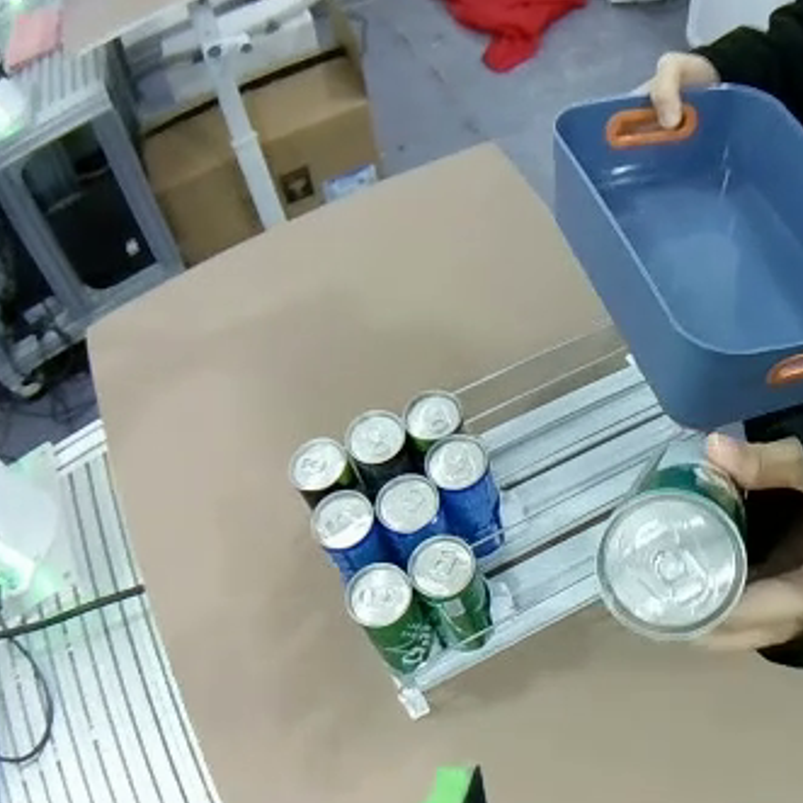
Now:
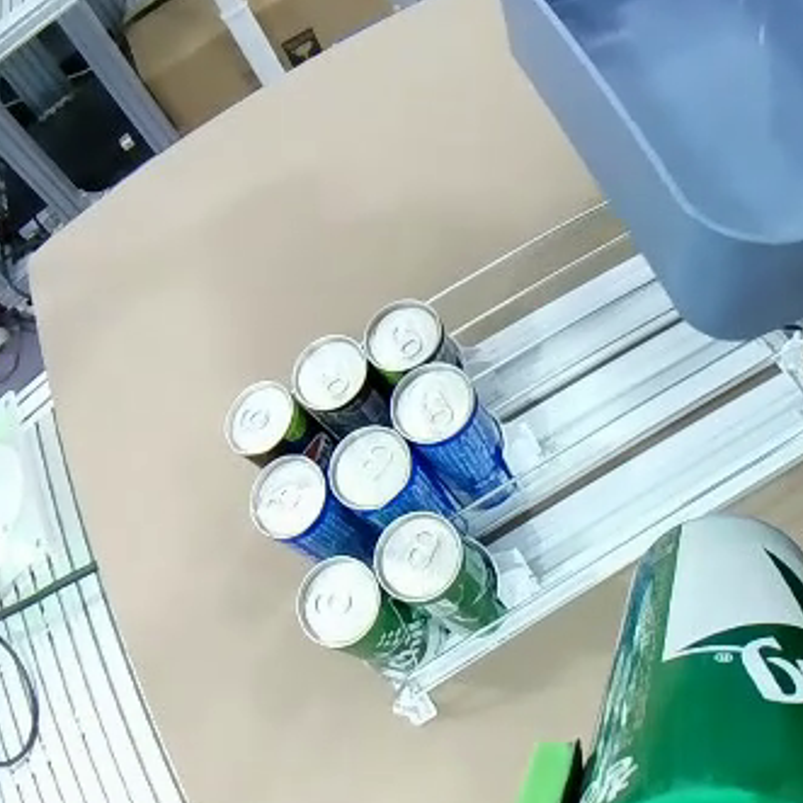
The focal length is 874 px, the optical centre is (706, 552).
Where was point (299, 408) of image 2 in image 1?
[349, 461]
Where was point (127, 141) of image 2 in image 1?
[132, 247]
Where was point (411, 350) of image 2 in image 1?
[439, 426]
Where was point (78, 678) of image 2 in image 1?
[96, 690]
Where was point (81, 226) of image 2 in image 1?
[138, 309]
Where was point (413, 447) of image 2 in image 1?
[441, 492]
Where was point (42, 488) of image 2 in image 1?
[73, 529]
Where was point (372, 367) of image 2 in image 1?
[409, 436]
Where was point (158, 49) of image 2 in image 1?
[170, 165]
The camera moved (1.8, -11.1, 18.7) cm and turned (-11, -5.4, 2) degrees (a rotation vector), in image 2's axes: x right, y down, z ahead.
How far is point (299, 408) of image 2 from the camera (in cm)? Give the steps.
In image 1: (349, 461)
Lens distortion: too large to triangulate
Estimated depth ≈ 51.2 cm
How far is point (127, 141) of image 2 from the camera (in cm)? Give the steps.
In image 1: (132, 247)
Lens distortion: too large to triangulate
Estimated depth ≈ 146.3 cm
